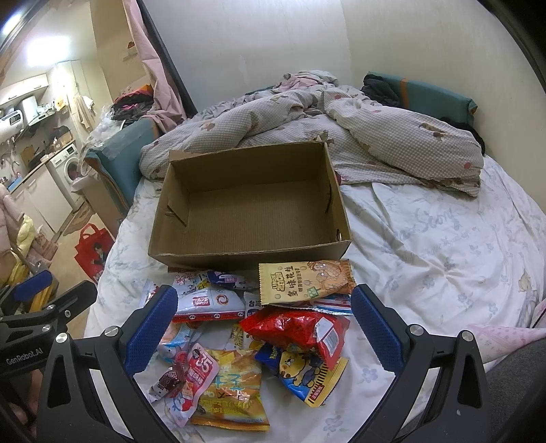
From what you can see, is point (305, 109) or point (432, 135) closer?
point (432, 135)

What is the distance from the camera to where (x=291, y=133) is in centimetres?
58.6

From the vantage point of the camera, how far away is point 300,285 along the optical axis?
0.217 metres

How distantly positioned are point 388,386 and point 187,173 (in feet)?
1.509

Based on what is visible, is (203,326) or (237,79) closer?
(203,326)

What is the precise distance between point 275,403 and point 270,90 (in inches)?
60.84

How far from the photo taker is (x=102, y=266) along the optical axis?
2.785 ft

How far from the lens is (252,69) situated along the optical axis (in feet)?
4.209

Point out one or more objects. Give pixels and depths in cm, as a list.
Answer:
- peanut packet (304, 281): 22.0 cm
- rumpled duvet (392, 143): 39.6 cm
- red bag (297, 329): 18.2 cm
- open cardboard box (255, 211): 39.0 cm
- blue bear bag (300, 371): 17.7 cm
- yellow bag (231, 385): 17.1 cm

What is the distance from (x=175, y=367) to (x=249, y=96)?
4.830ft

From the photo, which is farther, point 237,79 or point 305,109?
point 237,79

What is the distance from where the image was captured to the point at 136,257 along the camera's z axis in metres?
0.396

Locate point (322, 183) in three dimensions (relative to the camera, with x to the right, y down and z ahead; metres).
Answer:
(0.107, -0.080, 0.375)

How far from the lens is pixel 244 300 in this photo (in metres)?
0.282

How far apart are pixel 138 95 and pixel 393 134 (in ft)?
4.022

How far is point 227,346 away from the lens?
24.1 centimetres

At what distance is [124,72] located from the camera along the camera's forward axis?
1010 millimetres

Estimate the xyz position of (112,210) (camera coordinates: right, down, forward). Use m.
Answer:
(-0.743, -0.082, 0.832)
